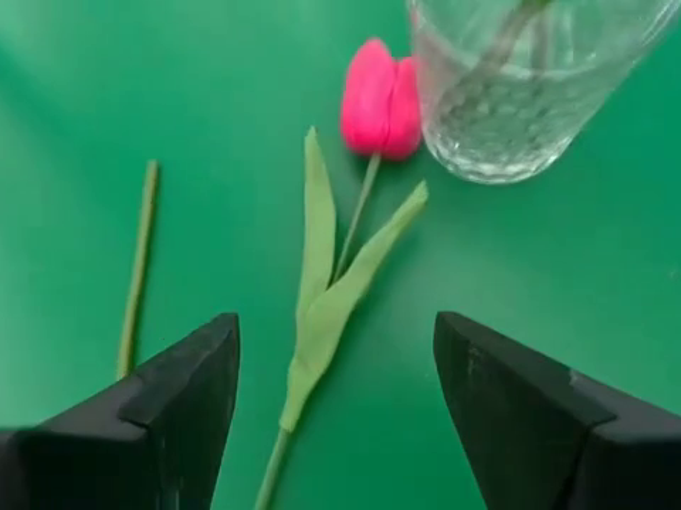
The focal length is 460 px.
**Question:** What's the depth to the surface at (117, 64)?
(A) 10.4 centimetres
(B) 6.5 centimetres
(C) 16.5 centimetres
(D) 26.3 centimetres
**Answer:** (D) 26.3 centimetres

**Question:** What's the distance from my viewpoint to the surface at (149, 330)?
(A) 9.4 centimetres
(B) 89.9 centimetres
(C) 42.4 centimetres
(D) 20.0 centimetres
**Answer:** (D) 20.0 centimetres

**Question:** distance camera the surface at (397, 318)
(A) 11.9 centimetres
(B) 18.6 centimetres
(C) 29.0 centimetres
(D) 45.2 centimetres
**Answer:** (B) 18.6 centimetres

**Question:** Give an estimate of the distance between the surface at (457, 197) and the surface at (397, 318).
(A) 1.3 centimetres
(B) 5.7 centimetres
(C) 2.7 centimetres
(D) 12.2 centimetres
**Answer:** (B) 5.7 centimetres

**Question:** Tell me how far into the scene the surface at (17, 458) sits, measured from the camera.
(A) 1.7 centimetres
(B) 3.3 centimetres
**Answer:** (B) 3.3 centimetres

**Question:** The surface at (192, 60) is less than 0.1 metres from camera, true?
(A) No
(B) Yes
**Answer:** (A) No

